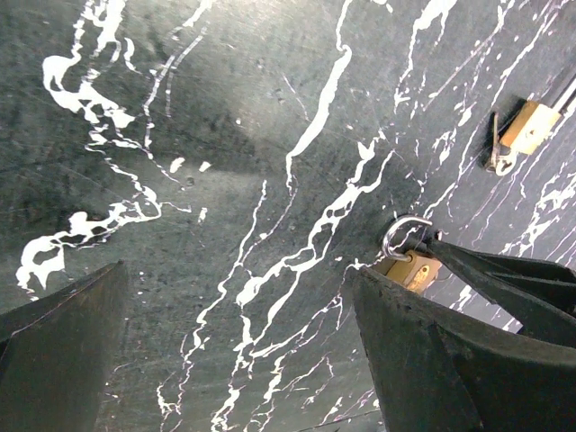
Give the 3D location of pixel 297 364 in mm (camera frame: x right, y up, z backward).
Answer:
(6, -110, -290)

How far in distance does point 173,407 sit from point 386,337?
0.191 metres

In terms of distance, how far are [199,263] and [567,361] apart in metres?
0.152

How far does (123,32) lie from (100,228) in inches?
2.92

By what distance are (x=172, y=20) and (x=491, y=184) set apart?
22.7 centimetres

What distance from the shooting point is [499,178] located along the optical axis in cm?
26.7

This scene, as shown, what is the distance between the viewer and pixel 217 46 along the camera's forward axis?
0.131 metres

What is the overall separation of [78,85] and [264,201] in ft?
0.301

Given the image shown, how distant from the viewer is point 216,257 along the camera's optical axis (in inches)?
7.40

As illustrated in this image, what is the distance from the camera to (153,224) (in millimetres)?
159

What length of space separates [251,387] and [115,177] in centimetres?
19.9

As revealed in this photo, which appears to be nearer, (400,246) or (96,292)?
(96,292)

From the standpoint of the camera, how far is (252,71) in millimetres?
143

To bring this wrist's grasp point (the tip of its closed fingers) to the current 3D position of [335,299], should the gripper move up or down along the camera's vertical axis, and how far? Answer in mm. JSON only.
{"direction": "down", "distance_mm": 35}

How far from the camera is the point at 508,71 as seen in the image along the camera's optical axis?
0.691ft

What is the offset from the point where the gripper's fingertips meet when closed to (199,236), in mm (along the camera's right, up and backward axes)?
(-21, 10, -27)

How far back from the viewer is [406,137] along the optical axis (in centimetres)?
20.3

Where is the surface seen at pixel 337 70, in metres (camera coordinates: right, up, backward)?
(0.019, 0.059, -0.160)

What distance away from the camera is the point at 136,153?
0.453 ft

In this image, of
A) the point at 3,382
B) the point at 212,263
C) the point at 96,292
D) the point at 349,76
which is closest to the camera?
the point at 3,382

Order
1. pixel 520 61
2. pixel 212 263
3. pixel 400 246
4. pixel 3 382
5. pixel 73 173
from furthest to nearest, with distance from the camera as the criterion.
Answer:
1. pixel 400 246
2. pixel 520 61
3. pixel 212 263
4. pixel 73 173
5. pixel 3 382

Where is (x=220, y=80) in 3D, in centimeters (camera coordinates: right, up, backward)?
(-2.5, 4.9, -13.8)

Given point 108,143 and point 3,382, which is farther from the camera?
point 108,143

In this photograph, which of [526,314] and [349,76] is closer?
[349,76]

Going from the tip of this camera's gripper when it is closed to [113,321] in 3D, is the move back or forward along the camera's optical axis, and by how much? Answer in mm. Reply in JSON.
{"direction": "back", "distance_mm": 22}

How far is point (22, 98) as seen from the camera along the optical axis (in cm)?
11.0

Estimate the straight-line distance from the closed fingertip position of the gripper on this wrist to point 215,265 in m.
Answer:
0.046
